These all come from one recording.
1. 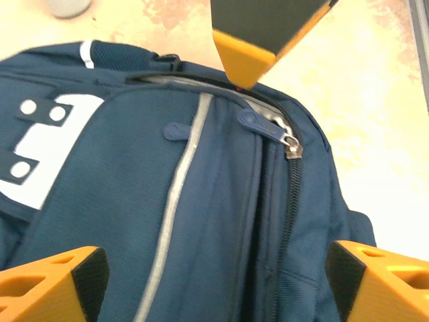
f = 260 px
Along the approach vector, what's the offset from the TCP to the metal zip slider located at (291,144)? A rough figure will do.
76 mm.
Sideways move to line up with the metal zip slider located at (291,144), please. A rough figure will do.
47 mm to the right.
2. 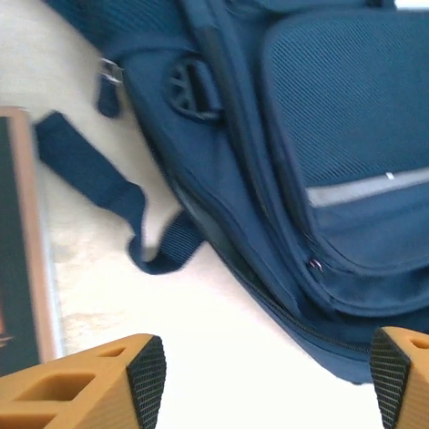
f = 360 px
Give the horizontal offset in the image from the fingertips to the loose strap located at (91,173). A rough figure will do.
93 mm to the left.
